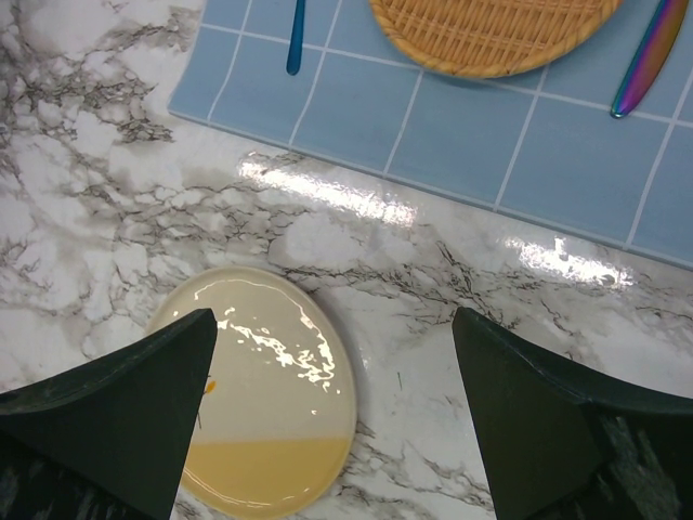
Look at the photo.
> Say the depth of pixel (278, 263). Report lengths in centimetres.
35.1 cm
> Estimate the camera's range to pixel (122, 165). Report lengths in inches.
15.9 in
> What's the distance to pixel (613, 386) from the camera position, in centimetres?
7.8 cm
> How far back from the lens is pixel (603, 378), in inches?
3.3 in
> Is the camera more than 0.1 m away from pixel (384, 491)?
Yep
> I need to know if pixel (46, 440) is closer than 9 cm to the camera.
Yep
